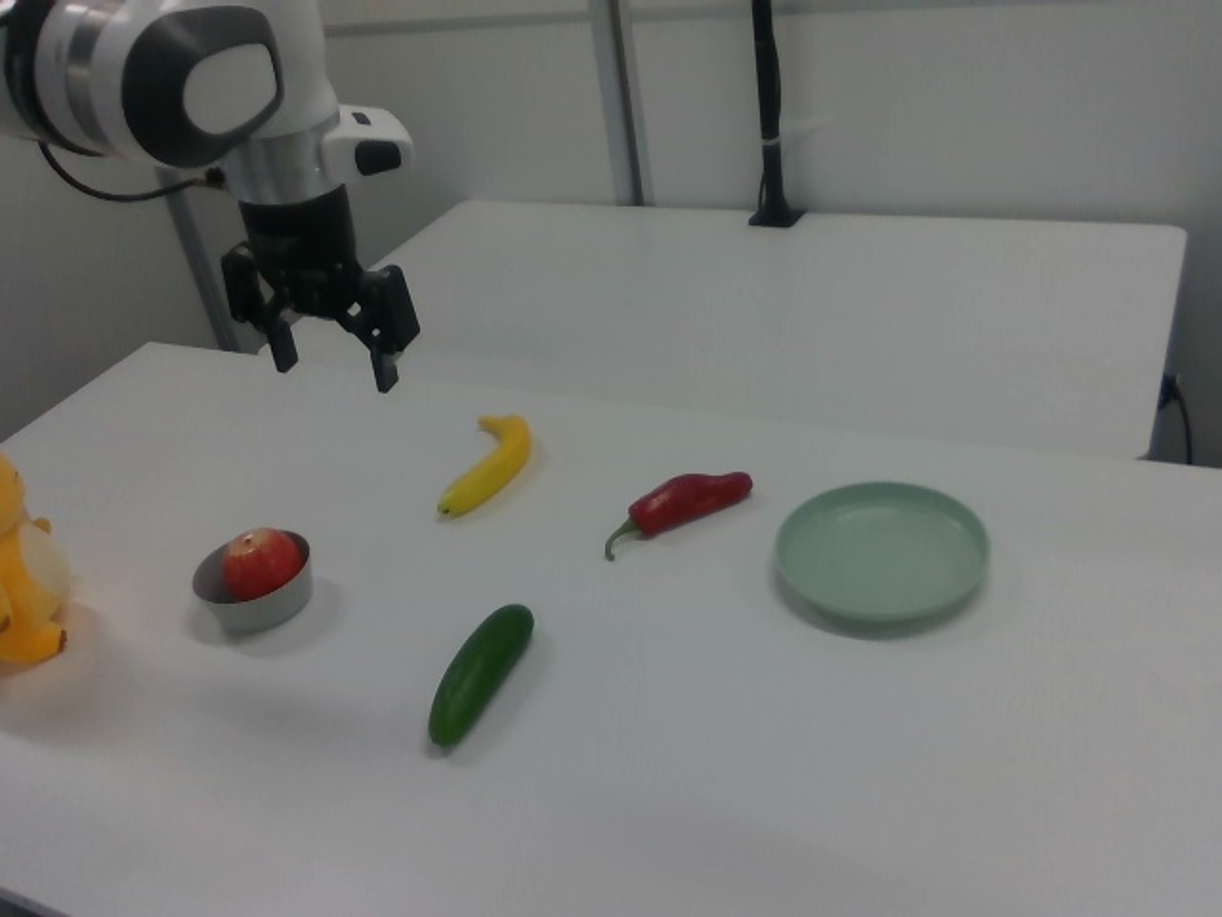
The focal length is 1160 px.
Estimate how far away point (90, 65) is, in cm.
65.6
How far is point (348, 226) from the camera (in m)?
0.839
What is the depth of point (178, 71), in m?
0.655
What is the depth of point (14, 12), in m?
0.687
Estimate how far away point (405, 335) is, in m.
0.871
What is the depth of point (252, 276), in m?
0.887
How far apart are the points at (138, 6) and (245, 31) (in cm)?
5.9
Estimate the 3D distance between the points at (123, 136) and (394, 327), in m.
0.240
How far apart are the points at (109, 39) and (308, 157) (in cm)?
15.1
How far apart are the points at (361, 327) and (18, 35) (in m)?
0.289
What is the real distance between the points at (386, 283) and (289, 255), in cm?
7.0
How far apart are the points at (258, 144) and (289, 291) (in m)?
0.131
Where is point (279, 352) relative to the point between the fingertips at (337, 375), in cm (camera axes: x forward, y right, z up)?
-0.5, -4.4, 1.8
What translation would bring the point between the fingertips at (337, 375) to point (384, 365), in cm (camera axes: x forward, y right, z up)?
-3.6, 4.5, 0.5
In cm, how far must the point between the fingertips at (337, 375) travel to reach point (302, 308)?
6.9
